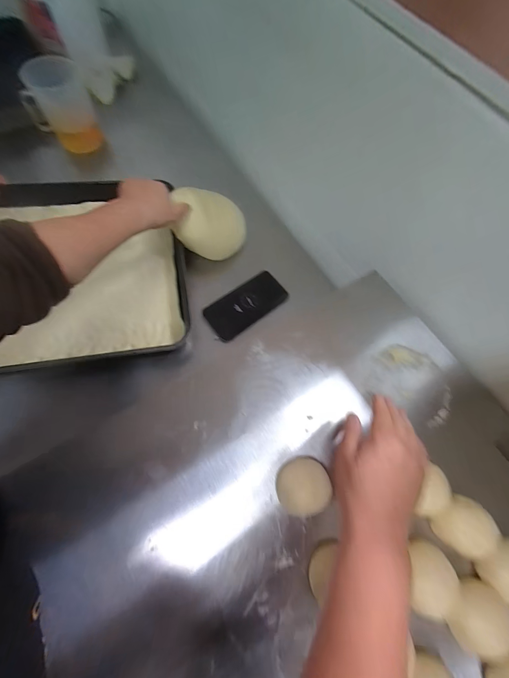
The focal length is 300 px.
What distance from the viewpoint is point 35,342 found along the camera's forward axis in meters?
0.507

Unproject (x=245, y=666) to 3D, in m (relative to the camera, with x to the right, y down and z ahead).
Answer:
(-0.009, 0.330, 0.299)

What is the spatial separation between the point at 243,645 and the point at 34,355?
50.4cm

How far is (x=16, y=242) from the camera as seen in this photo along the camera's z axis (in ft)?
0.950

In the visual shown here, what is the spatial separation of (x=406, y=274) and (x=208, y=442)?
2.202 feet

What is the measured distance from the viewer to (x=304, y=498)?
13.20 inches

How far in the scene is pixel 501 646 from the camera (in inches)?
11.85

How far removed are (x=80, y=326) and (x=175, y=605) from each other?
43.4 cm

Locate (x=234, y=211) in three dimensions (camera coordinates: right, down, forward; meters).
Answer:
(-0.040, -0.256, 0.595)

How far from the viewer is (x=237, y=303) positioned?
585 mm

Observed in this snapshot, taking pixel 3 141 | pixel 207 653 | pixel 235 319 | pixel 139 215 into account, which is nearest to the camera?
pixel 207 653

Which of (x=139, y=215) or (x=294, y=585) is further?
(x=139, y=215)

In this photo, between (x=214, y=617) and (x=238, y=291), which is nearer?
(x=214, y=617)

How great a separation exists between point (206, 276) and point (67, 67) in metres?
0.515

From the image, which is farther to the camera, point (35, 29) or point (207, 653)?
point (35, 29)

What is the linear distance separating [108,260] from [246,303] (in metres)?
0.285

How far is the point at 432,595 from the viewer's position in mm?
316

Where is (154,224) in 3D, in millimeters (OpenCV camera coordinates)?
(-160, -183, 474)

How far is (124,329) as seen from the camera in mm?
543

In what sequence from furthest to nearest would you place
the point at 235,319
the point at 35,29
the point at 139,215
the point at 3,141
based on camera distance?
1. the point at 35,29
2. the point at 3,141
3. the point at 235,319
4. the point at 139,215

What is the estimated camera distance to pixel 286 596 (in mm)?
322

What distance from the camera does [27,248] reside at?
0.294 m

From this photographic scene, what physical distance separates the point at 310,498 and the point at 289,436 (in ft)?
0.251
